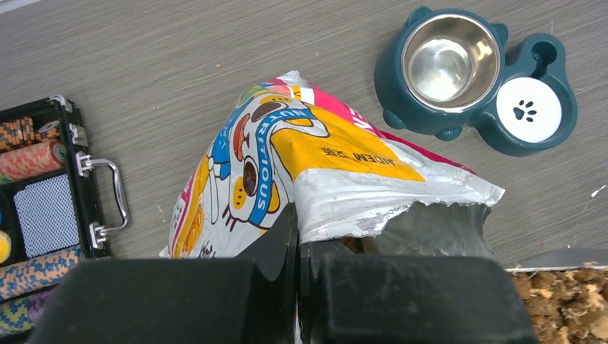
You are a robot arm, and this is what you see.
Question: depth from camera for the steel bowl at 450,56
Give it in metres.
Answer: Around 0.405 m.

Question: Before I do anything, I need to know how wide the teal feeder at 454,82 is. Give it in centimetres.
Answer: Around 12.4 cm.

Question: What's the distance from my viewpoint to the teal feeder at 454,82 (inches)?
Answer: Around 16.0 in.

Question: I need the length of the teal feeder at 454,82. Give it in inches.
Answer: Around 10.3 in.

